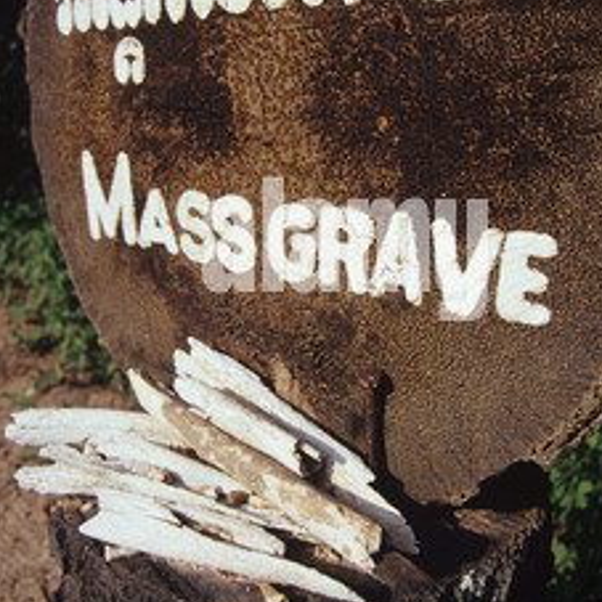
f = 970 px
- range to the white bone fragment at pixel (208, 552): 23.7 in.
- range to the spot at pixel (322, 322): 25.6 in.
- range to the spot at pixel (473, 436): 23.4 in.
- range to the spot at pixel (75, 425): 28.9 in.
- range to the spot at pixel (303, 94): 24.5 in.
